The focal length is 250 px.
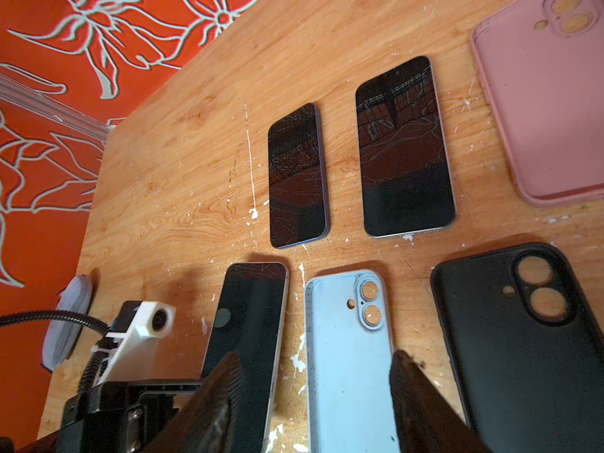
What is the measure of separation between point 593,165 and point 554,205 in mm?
29

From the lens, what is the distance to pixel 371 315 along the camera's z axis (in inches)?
7.95

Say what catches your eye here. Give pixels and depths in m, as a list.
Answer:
- black case (530, 353): 0.139 m
- empty light-blue phone case (348, 353): 0.204 m

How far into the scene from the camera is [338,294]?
0.723ft

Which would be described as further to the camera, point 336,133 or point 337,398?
point 336,133

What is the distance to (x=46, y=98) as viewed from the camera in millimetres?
650

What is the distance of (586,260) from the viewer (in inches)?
5.36

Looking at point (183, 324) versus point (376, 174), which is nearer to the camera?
point (376, 174)

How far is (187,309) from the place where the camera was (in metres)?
0.343

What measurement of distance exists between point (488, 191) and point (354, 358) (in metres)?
0.153

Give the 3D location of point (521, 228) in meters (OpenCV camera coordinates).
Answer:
(0.143, 0.001, 0.157)

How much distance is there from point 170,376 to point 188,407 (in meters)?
0.320

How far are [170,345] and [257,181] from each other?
9.11 inches

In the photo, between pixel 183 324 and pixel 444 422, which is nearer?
pixel 444 422

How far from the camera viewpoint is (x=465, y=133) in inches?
7.40

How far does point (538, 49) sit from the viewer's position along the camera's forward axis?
0.167 meters

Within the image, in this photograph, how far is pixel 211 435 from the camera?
0.236 feet

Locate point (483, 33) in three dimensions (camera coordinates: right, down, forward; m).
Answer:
(0.147, -0.146, 0.192)
